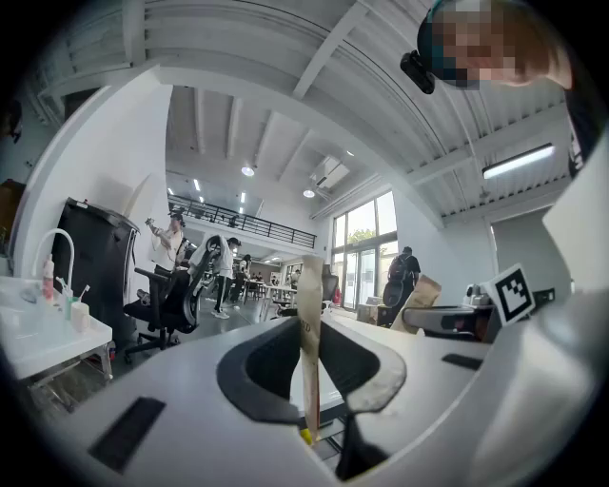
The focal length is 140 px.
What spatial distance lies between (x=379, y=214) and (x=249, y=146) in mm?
5806

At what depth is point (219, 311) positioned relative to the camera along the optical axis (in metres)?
2.35

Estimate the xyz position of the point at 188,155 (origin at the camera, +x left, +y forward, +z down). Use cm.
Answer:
(518.6, 468.1, -394.3)

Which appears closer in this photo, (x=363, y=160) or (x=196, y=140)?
(x=363, y=160)

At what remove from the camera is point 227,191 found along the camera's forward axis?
613.3 cm

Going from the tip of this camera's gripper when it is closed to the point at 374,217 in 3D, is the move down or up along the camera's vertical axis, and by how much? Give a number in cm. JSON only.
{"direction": "up", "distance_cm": 102.3}

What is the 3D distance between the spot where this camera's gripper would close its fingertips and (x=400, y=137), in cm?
211.5

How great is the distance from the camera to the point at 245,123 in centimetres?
410.5

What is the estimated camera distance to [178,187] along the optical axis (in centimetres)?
525.9

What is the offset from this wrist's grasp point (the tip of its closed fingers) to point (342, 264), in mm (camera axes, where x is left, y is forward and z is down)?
(-1452, 5536, 786)

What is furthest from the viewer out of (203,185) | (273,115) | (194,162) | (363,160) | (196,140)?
(203,185)

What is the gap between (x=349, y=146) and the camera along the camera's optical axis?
136.1 cm

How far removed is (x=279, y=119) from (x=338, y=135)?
167.01 inches

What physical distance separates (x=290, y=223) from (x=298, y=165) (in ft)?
8.67

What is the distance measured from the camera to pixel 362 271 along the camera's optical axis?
16.031ft

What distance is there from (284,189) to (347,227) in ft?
11.71

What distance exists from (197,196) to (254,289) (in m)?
5.45

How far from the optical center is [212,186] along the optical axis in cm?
577.6

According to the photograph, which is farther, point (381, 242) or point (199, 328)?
point (381, 242)

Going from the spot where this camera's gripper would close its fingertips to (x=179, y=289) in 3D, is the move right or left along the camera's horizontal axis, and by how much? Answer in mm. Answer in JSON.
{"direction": "left", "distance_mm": 983}

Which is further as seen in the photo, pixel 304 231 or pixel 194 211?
pixel 304 231

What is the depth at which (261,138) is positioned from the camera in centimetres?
472.9

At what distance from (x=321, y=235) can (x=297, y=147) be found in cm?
389.0

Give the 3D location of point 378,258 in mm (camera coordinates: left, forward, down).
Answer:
(-2362, 4377, 461)

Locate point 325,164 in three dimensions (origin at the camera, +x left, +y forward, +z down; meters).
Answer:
(-0.697, 4.589, -2.803)

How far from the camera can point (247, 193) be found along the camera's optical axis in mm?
6300

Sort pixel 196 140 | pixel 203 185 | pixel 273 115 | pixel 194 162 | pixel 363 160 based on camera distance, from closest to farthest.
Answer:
pixel 363 160 → pixel 273 115 → pixel 196 140 → pixel 194 162 → pixel 203 185
